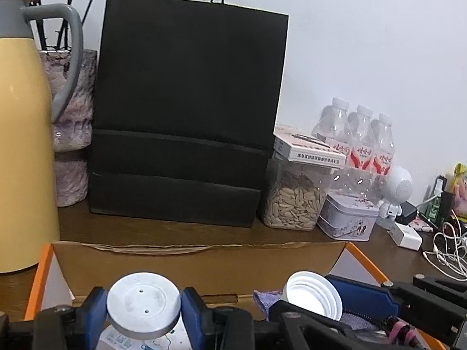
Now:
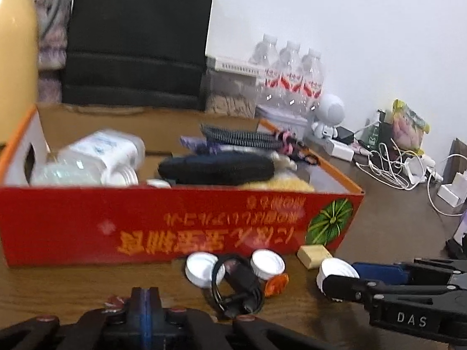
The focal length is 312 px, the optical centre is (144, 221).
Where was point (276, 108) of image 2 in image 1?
[344, 192]
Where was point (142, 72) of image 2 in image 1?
[192, 157]
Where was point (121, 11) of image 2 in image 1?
[164, 72]
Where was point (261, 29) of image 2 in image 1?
[327, 91]
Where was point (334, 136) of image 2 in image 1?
[398, 215]
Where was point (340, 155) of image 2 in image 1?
[408, 244]
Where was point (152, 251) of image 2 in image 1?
out of view
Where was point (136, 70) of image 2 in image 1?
[184, 154]
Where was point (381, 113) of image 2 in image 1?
[443, 180]
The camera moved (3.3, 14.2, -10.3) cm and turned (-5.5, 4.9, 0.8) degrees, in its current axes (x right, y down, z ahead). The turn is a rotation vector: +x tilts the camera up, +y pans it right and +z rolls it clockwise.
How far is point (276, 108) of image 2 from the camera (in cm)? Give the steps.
Same point in image 1: (344, 192)
Lens distortion: too large to triangulate
Depth by eye ≈ 61.6 cm
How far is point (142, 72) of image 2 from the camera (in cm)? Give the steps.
Same point in image 1: (192, 157)
Lens distortion: too large to triangulate
Depth by eye ≈ 52.5 cm
